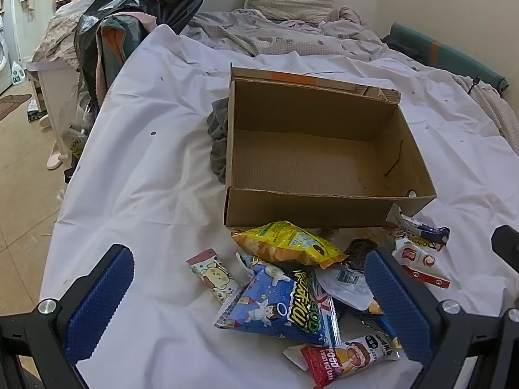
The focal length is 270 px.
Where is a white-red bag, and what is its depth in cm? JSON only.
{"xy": [420, 258], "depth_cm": 25.9}
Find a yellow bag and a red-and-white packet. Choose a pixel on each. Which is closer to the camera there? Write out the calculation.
Yellow bag: pixel (287, 243), depth ≈ 25.7 cm
Red-and-white packet: pixel (340, 358), depth ≈ 19.5 cm
Depths: 19.5 < 25.7
Closer: red-and-white packet
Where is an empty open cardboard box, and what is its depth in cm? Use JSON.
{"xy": [318, 156], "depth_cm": 44.7}
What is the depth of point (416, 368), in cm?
19.2
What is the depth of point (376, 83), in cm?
80.9
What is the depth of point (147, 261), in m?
0.29
